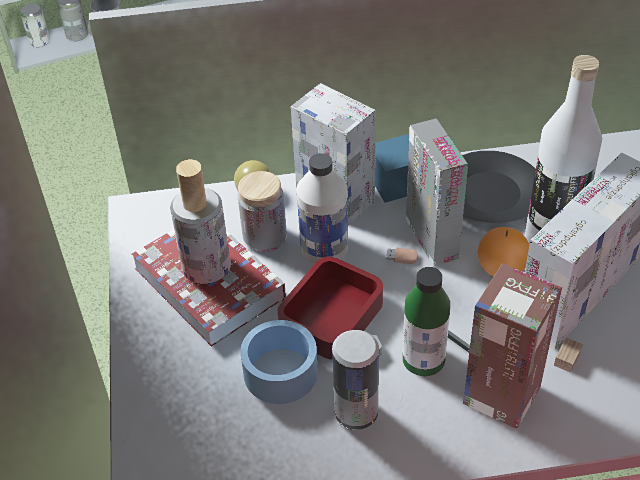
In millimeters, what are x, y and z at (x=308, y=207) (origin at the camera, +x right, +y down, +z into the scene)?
(-15, -43, 1323)

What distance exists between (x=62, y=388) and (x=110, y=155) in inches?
57.62

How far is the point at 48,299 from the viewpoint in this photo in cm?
143.5

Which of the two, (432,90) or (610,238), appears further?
(432,90)

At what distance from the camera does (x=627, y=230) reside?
49.96 inches

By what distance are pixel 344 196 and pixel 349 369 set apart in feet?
0.946

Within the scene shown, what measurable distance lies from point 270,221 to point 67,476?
1.497 ft

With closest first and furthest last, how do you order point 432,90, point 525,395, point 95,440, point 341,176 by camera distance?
point 525,395, point 341,176, point 95,440, point 432,90

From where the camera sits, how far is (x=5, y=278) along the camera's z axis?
1.194m

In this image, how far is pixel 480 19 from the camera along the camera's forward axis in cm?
175.6

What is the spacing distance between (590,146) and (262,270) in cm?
45.4

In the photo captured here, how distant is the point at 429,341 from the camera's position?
3.974 feet

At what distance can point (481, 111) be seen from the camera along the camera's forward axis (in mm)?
1909

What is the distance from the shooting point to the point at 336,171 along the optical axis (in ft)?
4.545

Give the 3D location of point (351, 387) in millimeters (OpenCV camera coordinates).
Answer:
(36, 168, 1145)

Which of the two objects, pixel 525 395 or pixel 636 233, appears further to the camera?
pixel 636 233

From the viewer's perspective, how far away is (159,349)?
4.284ft
